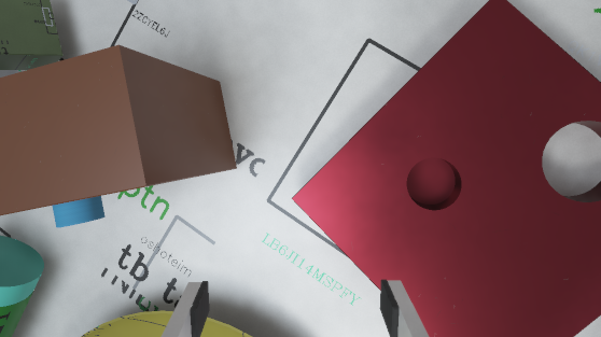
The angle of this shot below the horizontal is 78°.
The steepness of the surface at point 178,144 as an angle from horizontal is 90°.
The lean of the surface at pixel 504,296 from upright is 90°.
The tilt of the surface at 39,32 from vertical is 31°.
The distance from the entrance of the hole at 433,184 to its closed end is 1.9 cm.
